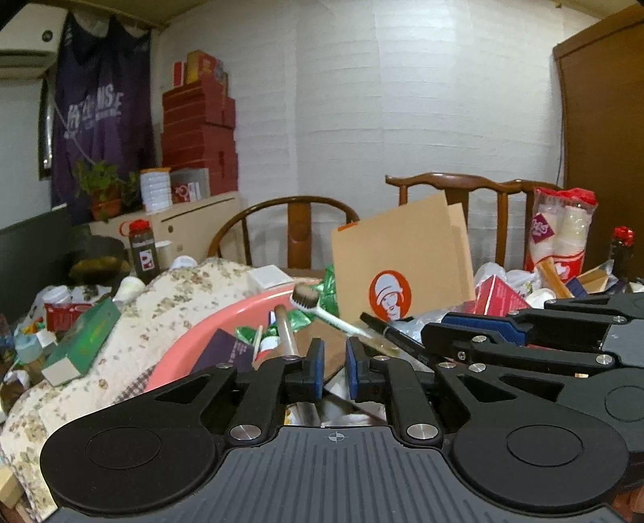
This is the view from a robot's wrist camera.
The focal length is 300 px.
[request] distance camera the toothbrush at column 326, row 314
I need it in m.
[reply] 0.225 m
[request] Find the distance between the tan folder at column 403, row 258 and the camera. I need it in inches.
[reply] 8.3 in
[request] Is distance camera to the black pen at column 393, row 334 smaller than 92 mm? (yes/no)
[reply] no
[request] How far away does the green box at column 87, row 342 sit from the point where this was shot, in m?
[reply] 0.287 m
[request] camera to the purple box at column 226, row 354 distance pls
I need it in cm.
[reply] 19.3 cm
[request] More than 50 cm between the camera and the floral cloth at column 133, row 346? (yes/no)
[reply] no
